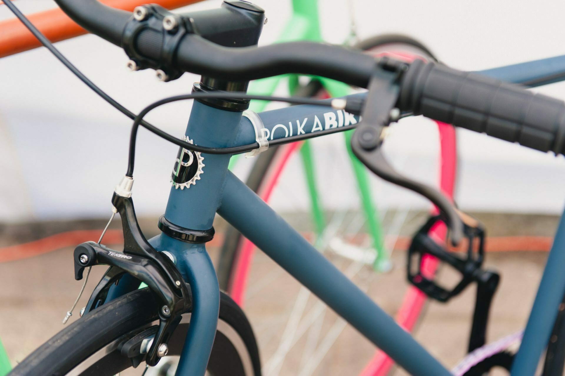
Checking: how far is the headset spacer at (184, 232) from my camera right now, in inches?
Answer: roughly 24.0 in
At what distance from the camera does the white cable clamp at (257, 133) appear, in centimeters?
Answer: roughly 63.6 cm
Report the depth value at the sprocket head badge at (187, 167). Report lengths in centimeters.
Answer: roughly 60.3 cm
